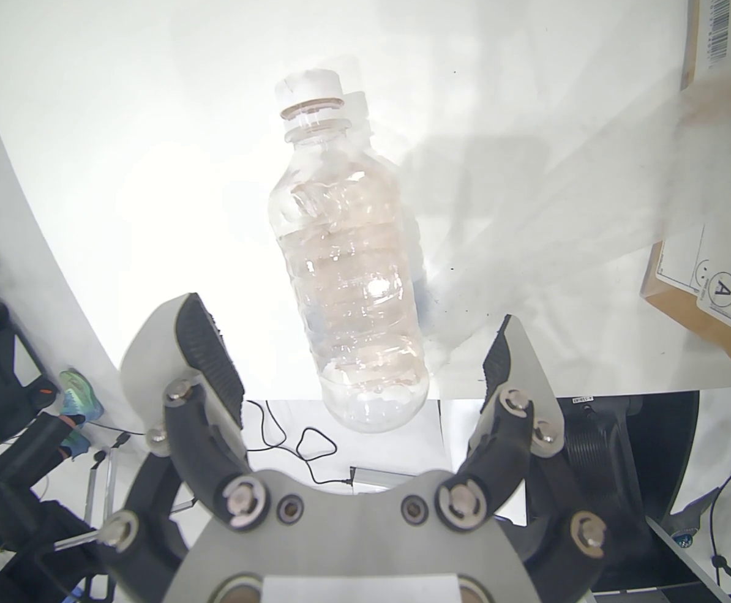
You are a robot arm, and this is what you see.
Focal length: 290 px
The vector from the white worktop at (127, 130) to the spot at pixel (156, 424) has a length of 21 centimeters.
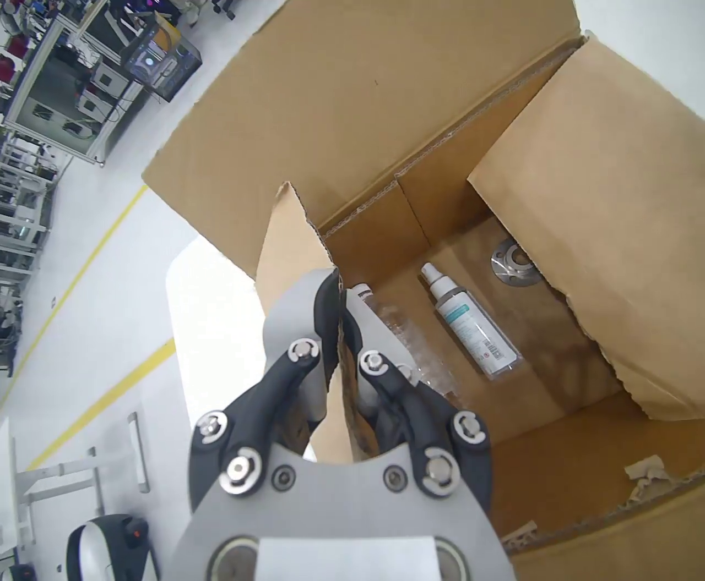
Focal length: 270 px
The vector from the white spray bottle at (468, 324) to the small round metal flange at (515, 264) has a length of 9 centimeters.
